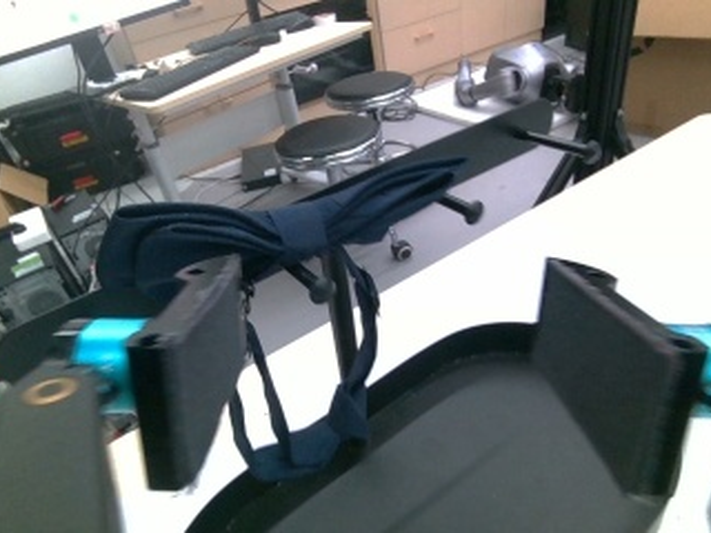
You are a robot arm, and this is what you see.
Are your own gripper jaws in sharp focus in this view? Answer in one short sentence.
No, the gripper jaws close to the camera look blurry.

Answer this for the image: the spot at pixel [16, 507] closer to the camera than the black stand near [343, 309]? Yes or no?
Yes.

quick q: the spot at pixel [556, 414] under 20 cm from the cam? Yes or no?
No.

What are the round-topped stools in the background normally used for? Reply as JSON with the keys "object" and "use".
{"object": "stool", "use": "sitting on"}

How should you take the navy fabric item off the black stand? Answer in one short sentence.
Grip the fabric gently and ease it clear of the peg so the strap doesn't snag.

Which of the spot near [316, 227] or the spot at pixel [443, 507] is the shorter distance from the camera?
The spot near [316, 227].

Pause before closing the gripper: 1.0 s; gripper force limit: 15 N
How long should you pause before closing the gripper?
1.0 s

